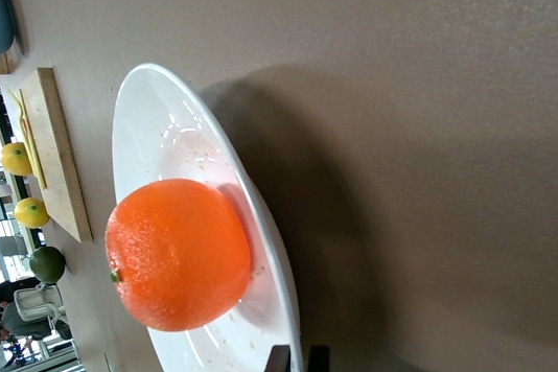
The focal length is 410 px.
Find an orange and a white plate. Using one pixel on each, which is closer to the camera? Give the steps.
Orange: pixel (175, 237), depth ≈ 16.5 cm
White plate: pixel (168, 136), depth ≈ 22.5 cm
Compare the depths: 16.5 < 22.5
Closer: orange
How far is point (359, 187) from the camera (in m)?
0.146
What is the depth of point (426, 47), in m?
0.114
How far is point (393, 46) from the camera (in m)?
0.122
